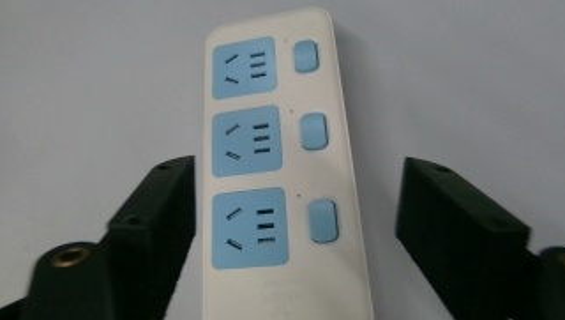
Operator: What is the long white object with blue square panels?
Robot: A power strip
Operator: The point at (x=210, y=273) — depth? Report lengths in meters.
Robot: ~0.166 m
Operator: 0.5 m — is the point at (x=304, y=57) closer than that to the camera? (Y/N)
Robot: Y
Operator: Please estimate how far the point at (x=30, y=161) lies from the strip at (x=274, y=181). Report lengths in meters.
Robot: ~0.177 m
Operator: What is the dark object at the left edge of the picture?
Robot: It is one of the gripper's black fingers.
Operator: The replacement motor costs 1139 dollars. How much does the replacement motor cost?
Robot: 1139 dollars
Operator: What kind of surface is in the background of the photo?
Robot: A plain, pale grey surface
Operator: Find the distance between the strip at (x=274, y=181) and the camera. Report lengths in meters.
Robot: ~0.175 m
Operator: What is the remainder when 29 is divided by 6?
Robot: The remainder is 5.
